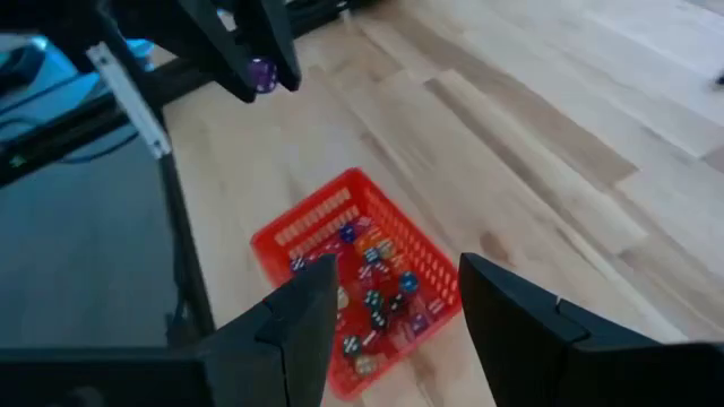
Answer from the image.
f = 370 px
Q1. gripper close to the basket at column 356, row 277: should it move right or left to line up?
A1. Left

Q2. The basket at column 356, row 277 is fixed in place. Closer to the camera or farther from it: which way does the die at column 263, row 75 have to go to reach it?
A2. Farther

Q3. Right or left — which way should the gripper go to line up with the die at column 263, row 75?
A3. Left

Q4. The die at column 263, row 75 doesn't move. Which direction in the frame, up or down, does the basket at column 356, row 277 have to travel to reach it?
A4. Up

